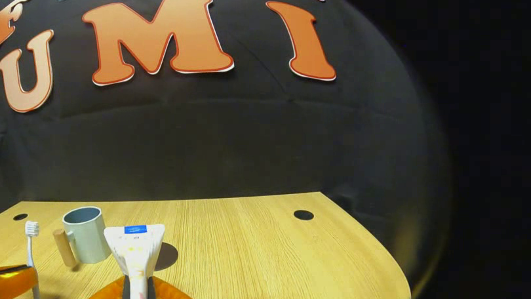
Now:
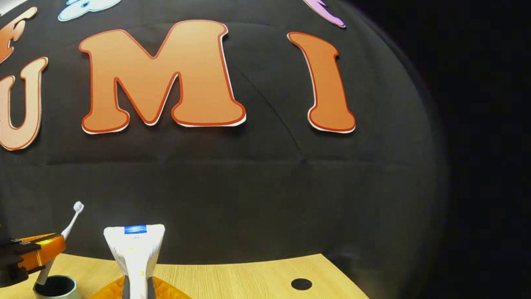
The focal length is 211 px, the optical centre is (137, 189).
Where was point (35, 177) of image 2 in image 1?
[50, 132]
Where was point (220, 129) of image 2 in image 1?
[213, 74]
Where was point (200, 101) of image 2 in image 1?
[194, 53]
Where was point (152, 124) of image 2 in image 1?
[154, 73]
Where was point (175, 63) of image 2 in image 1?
[169, 25]
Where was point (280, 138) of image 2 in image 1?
[266, 81]
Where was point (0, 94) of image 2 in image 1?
[8, 66]
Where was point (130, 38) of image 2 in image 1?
[127, 8]
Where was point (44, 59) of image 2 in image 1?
[50, 32]
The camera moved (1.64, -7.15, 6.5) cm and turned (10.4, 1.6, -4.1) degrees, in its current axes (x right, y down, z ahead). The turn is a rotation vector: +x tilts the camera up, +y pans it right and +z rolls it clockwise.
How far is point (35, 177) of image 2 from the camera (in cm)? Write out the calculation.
Same point in image 1: (50, 132)
Lens distortion: too large to triangulate
Depth by eye ≈ 54.4 cm
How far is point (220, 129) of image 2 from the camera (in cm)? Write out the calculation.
Same point in image 1: (213, 74)
Lens distortion: too large to triangulate
Depth by eye ≈ 36.2 cm
